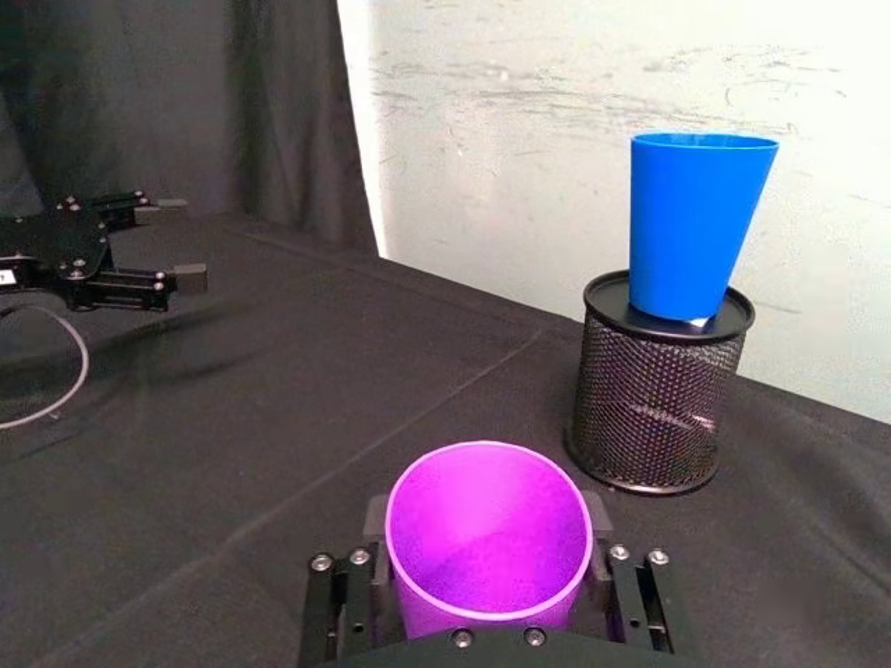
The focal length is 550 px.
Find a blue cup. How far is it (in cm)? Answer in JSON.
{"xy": [698, 184], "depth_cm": 23.1}
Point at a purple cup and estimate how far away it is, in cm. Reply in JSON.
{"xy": [490, 536], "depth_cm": 16.8}
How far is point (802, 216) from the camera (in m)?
0.565
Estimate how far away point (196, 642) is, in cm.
22.2
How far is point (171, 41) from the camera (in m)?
0.746
